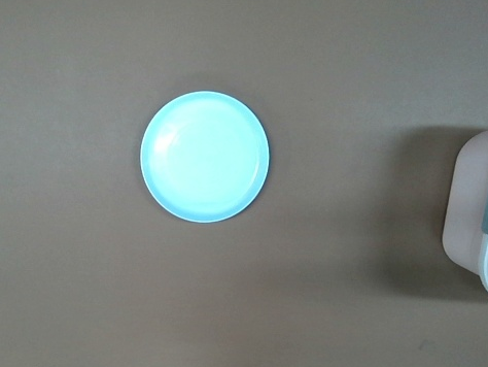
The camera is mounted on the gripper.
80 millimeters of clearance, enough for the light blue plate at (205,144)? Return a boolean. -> False
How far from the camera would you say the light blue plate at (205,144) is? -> About 582 millimeters from the camera.
